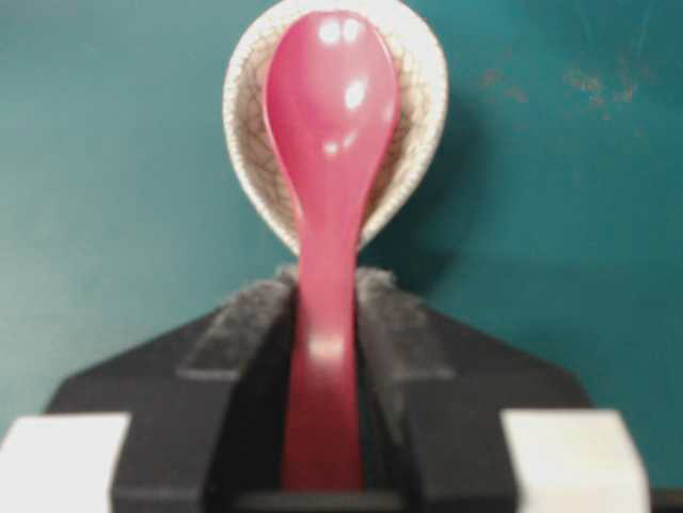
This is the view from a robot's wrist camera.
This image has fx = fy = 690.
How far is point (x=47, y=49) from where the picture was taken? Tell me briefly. 25.0 cm or so.
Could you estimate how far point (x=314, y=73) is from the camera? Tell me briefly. Roughly 19.8 cm.
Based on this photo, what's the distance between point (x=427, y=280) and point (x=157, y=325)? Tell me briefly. Around 7.9 cm.
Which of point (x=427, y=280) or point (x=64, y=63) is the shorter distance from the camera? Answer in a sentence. Point (x=427, y=280) is nearer.
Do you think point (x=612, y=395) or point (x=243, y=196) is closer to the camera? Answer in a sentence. Pretty sure it's point (x=612, y=395).
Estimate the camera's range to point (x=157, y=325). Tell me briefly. Somewhere near 19.8 cm.
